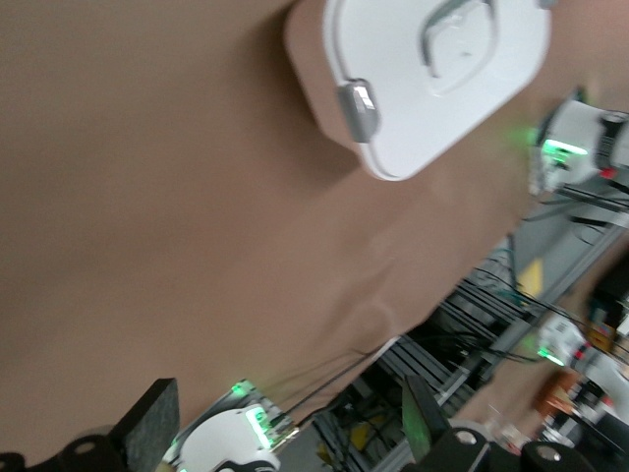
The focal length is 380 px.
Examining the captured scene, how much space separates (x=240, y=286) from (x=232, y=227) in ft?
0.344

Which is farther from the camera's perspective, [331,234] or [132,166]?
[331,234]

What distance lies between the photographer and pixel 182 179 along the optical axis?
1.594 ft

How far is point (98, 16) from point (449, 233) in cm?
74.0

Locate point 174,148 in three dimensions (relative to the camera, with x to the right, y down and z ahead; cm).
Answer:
(-17.6, -11.2, 46.6)

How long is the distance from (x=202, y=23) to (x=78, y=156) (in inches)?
8.02

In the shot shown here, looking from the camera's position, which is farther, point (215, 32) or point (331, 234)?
point (331, 234)

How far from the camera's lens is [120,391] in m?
0.562

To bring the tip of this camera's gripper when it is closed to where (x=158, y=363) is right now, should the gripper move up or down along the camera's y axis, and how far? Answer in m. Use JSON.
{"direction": "down", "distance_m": 0.126}

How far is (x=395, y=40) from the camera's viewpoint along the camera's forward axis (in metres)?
0.394

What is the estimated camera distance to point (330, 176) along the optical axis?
613 mm

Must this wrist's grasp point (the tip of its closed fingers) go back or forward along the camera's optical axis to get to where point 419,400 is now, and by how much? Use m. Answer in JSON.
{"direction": "back", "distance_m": 0.037}

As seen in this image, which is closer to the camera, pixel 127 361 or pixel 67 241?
pixel 67 241

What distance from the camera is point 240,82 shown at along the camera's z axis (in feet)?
1.561

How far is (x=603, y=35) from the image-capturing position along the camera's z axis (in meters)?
0.896

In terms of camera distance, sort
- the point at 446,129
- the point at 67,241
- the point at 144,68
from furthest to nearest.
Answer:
the point at 446,129 > the point at 67,241 > the point at 144,68

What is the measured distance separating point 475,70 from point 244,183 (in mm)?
335

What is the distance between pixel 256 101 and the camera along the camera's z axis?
0.496 meters

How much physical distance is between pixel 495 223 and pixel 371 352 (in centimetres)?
45.4

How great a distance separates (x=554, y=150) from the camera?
38.29 inches

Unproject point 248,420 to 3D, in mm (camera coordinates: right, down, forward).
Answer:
(-130, 336, 707)

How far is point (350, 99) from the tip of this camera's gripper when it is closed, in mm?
312

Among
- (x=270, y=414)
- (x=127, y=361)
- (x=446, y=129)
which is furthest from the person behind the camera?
(x=270, y=414)

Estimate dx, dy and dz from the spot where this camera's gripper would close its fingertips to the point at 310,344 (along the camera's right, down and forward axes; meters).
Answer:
(-0.005, 0.144, 0.591)

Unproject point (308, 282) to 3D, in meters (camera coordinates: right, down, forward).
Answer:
(-0.017, 0.075, 0.680)

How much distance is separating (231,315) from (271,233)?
0.492 ft

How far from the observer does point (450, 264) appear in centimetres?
91.5
